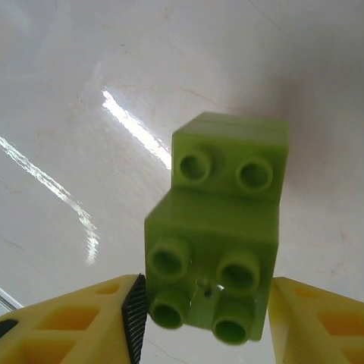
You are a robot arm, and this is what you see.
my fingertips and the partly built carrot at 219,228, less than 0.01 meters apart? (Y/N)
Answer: N
